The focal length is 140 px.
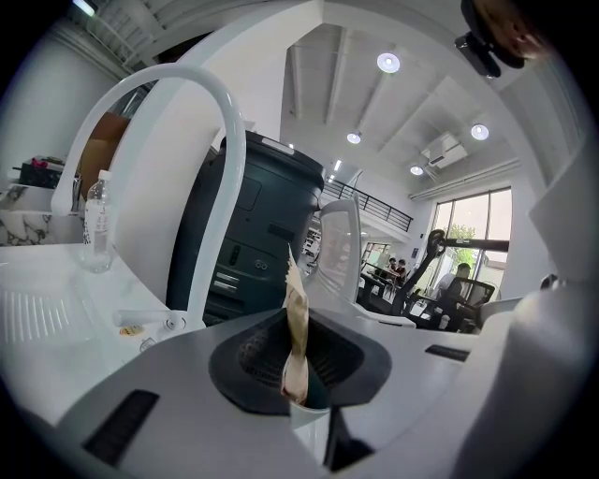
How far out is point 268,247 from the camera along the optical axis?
558 mm

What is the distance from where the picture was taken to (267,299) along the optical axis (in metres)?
0.598

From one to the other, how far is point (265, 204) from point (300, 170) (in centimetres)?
19.8

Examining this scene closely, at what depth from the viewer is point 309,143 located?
517.9 cm

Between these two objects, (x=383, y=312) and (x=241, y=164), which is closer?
(x=241, y=164)

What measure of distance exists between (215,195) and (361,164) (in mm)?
6300

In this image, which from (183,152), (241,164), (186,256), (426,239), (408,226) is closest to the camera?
(241,164)

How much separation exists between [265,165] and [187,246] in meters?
0.451

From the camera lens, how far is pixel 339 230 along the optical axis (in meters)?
0.512

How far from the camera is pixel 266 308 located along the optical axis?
1.982 feet

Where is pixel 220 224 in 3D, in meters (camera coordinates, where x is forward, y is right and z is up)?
(0.094, -0.054, 0.011)

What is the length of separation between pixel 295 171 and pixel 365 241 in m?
6.112

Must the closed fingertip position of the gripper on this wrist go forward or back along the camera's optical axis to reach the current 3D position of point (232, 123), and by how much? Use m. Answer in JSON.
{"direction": "back", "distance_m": 0.029}

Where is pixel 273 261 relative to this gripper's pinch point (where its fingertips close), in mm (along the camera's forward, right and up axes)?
(466, -101, -35)

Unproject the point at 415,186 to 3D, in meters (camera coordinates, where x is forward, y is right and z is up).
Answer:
(4.733, 5.038, 2.272)

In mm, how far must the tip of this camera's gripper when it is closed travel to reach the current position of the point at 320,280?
555

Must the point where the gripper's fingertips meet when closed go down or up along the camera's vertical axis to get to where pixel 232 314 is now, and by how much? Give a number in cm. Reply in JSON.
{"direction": "down", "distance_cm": 27.3}

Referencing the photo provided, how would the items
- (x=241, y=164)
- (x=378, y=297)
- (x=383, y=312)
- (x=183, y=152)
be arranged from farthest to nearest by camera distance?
(x=378, y=297), (x=383, y=312), (x=183, y=152), (x=241, y=164)

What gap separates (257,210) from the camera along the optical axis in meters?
0.526

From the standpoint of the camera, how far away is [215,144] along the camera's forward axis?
49.3cm

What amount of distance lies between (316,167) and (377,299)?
112.2 cm

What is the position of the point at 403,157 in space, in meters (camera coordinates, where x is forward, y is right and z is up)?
(4.186, 4.132, 3.174)

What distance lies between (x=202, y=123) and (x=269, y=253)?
53.5 cm

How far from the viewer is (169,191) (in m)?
0.349

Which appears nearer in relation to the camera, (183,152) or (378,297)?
(183,152)

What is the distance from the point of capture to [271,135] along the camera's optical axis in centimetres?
233.0

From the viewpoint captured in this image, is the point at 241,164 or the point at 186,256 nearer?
the point at 241,164
